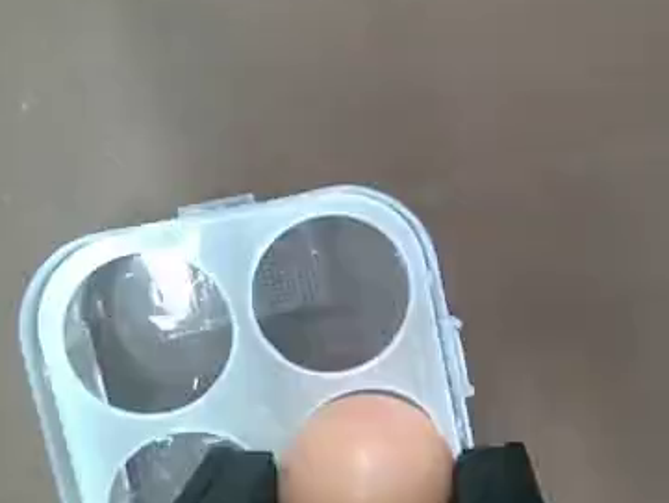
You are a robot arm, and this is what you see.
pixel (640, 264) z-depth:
8.7 inches
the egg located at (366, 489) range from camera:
4.8 inches
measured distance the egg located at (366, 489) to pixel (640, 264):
5.5 inches
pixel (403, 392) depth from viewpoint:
7.3 inches
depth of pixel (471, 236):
8.5 inches
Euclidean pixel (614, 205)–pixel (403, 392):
3.7 inches
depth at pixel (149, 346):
8.1 inches
